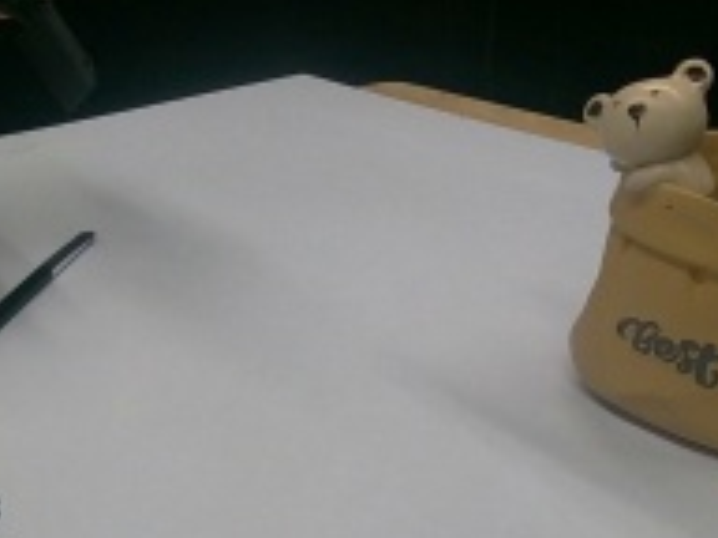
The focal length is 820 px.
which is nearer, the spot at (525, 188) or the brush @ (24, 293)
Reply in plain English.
The brush @ (24, 293) sits closer.

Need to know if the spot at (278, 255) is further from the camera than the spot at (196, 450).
yes

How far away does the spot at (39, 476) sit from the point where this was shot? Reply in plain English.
Maybe 23.9 centimeters.

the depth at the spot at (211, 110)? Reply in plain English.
The camera is 62.9 centimeters from the spot at (211, 110).

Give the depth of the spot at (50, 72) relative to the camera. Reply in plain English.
The spot at (50, 72) sits about 36.0 centimeters away.

